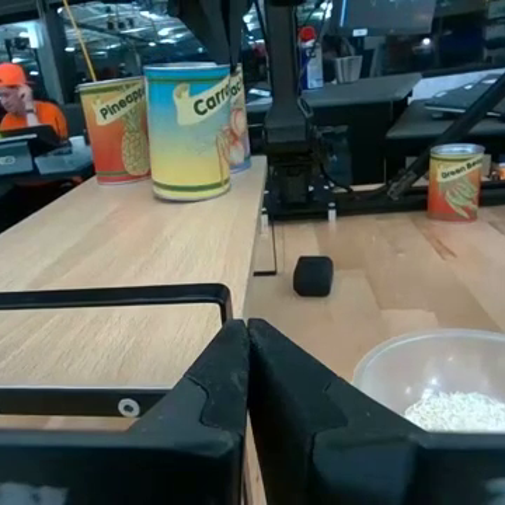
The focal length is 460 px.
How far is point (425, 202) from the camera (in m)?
0.705
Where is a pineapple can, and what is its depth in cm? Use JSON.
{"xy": [456, 159], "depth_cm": 62.0}
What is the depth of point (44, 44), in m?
3.269
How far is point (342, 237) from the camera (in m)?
0.650
